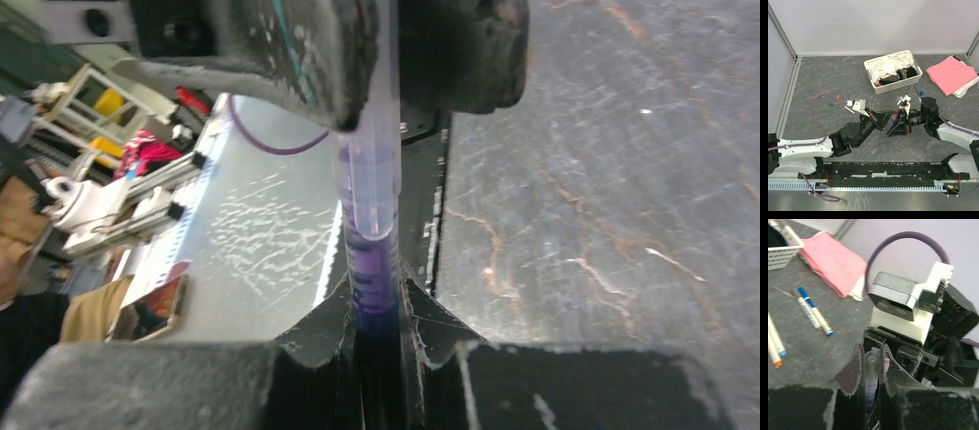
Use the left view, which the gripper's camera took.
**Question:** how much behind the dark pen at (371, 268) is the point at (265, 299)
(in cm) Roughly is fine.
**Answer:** About 37 centimeters.

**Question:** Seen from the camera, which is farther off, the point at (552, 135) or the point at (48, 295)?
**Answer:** The point at (48, 295).

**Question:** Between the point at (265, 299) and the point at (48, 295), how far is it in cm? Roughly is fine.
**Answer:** About 76 centimeters.

